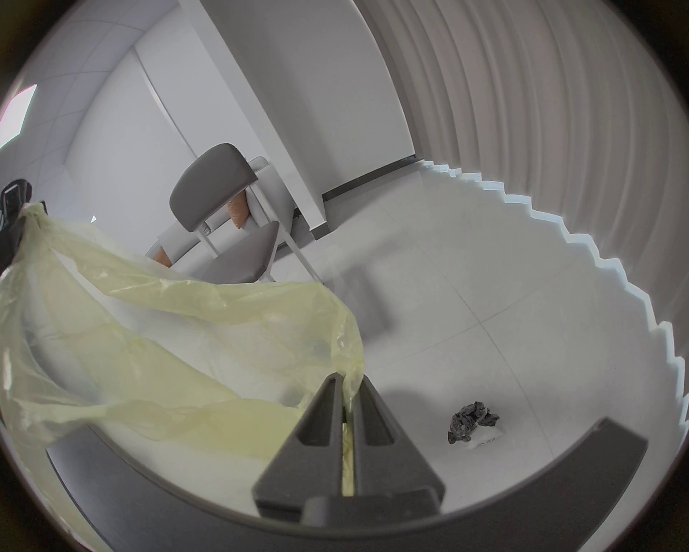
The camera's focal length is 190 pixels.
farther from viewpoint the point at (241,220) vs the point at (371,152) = the point at (371,152)
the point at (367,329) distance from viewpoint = 70.5 cm
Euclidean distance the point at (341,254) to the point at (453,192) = 88.3 cm
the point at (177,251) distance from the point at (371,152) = 228.3 cm
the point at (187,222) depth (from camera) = 63.3 cm
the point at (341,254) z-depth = 113.5 cm
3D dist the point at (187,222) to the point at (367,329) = 87.4 cm
